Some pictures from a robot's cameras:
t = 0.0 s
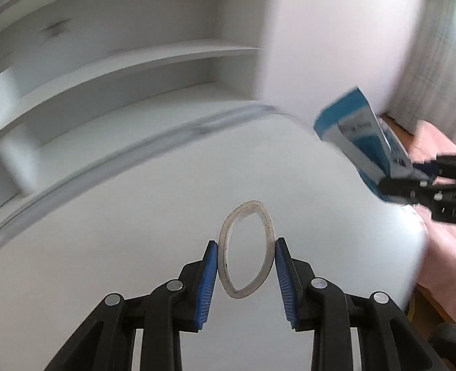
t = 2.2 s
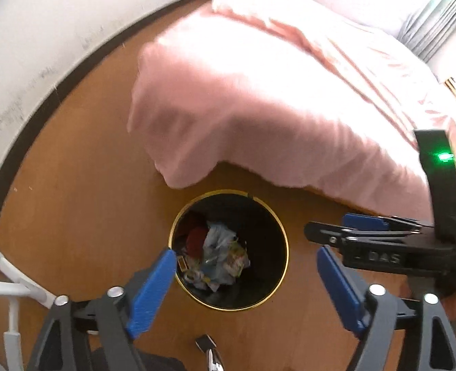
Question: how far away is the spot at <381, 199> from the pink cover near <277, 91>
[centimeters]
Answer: 41.3 centimetres

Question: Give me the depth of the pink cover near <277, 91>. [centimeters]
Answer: 31.9 centimetres

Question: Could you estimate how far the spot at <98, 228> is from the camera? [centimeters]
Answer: 53.7 centimetres

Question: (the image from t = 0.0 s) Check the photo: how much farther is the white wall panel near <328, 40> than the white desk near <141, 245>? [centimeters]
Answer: 49.8 centimetres

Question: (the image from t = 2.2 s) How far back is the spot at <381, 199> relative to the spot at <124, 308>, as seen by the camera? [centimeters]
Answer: 39.1 centimetres

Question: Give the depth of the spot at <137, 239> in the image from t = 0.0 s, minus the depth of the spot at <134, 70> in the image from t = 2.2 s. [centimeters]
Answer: -62.4 centimetres

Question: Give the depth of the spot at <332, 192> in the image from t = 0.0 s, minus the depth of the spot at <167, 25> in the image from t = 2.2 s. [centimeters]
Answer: -81.0 centimetres

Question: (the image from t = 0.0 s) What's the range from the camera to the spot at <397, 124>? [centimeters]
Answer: 205.7 centimetres

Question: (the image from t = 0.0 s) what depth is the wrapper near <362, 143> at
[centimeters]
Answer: 14.5 centimetres

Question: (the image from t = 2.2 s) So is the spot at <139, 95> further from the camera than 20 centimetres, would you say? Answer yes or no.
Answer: Yes

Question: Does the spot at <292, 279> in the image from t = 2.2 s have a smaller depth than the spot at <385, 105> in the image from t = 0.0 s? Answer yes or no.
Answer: Yes

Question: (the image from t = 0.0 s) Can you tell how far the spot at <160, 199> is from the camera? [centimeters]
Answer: 24.8 centimetres

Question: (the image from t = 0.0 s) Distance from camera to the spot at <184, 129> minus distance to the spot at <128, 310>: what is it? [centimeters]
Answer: 28.4 centimetres

